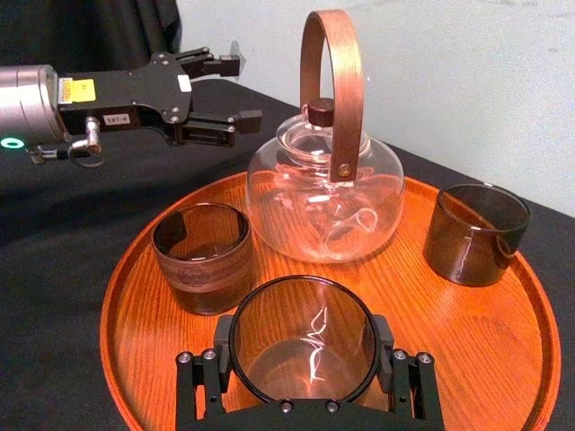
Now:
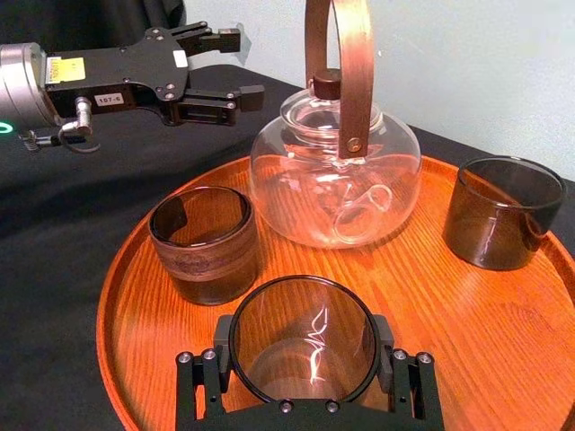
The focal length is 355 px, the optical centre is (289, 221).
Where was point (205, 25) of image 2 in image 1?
[207, 51]
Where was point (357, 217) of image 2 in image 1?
[345, 235]
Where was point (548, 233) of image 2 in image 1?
[516, 253]
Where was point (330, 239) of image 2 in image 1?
[319, 254]
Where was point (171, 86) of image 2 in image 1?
[176, 109]
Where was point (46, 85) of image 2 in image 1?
[58, 105]
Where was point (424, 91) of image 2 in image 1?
[409, 115]
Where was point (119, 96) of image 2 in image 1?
[126, 116]
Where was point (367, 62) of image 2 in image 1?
[357, 98]
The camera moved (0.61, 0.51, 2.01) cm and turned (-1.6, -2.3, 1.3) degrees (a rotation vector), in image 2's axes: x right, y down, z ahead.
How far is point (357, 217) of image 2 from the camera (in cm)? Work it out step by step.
Same point in image 1: (345, 235)
Lens distortion: small
Corrected for the turn = (345, 235) rotated by (1.6, 2.3, -1.3) degrees = (360, 224)
Disparity in y = 224 - 217 = 7 px, too small to triangulate
Depth by eye ≈ 24.5 cm
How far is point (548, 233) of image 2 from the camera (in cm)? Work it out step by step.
Same point in image 1: (516, 253)
Lens distortion: small
Corrected for the turn = (516, 253) rotated by (1.6, 2.3, -1.3) degrees = (537, 238)
Disparity in x = 537 - 548 = -11 px
Pixels from centre = 537 - 289 = 248 px
Depth = (focal length * move right - pixels from centre * move ahead) / disparity = (355 * 0.61 - 248 * 2.01) / (-11) = (216.55 - 498.48) / (-11) = -281.93 / (-11) = 25.6 cm
